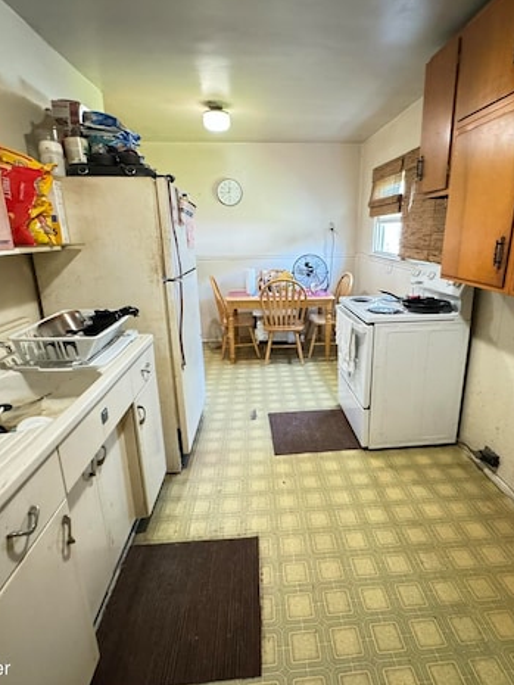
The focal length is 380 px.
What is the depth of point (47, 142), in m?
1.899
